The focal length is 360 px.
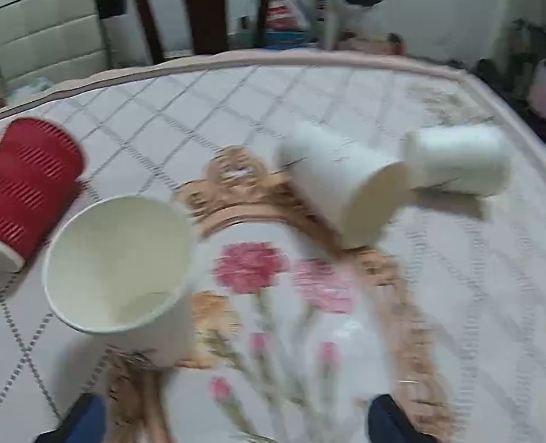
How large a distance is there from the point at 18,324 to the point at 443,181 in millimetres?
344

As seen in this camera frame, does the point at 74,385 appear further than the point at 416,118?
No

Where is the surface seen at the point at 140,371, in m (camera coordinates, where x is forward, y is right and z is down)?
(0.178, -0.074, 0.083)

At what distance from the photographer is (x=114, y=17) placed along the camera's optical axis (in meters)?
1.46

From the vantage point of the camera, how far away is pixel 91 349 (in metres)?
0.18

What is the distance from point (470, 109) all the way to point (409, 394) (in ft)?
1.39

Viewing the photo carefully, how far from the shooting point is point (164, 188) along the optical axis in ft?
0.90

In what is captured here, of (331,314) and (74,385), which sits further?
(331,314)

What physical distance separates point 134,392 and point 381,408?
0.14m

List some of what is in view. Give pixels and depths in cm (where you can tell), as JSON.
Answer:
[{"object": "red ribbed paper cup", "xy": [21, 194], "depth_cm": 19.8}, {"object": "white paper cup", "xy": [125, 277]}]

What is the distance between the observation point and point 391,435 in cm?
8.3

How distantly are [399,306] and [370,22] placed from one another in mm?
1924

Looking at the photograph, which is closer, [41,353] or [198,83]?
[41,353]

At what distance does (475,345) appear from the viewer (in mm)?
208

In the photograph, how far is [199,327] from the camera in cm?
20.0

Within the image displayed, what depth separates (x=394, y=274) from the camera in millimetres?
238

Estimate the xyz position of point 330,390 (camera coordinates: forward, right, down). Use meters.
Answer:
(0.182, 0.034, 0.093)

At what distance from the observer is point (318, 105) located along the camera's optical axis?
1.225 feet
